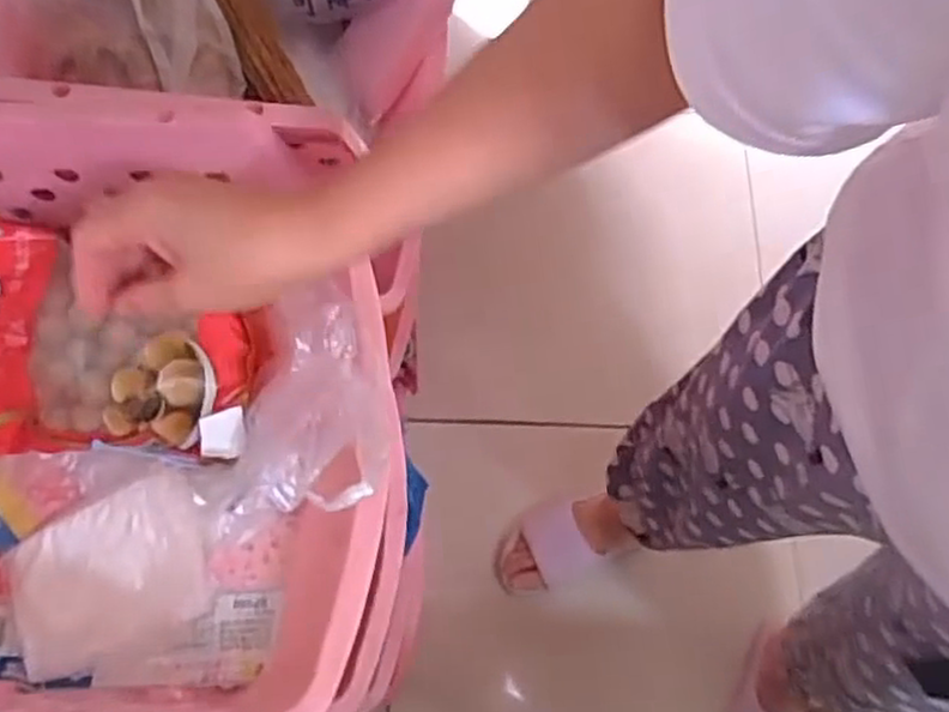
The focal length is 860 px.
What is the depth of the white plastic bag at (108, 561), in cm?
58.8
